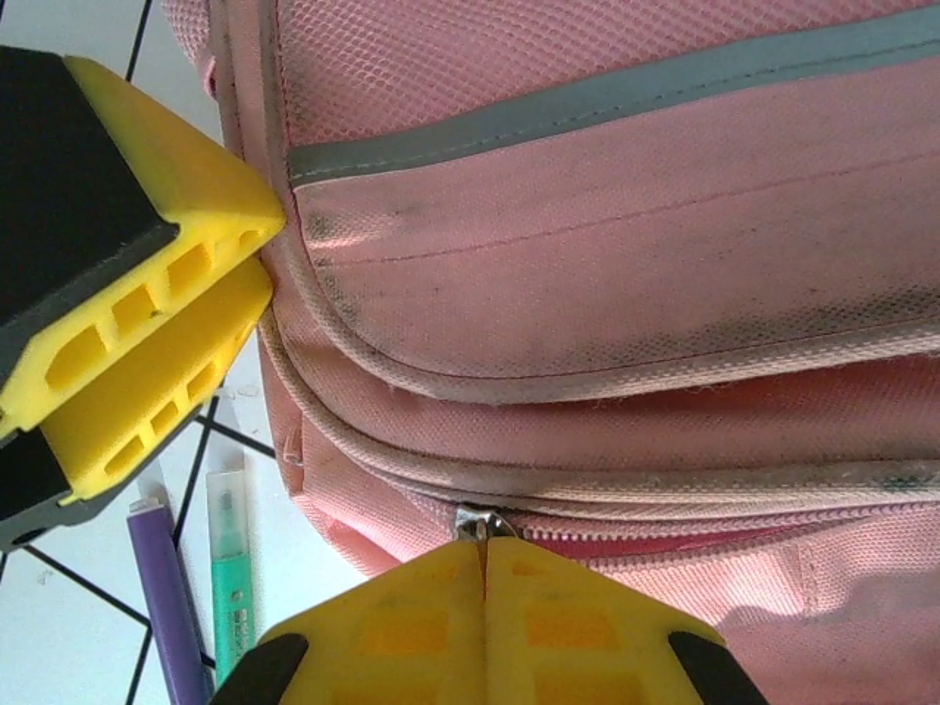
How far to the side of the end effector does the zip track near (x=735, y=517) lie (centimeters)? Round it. Right by 5 cm
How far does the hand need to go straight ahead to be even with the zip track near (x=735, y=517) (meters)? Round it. 0.02 m
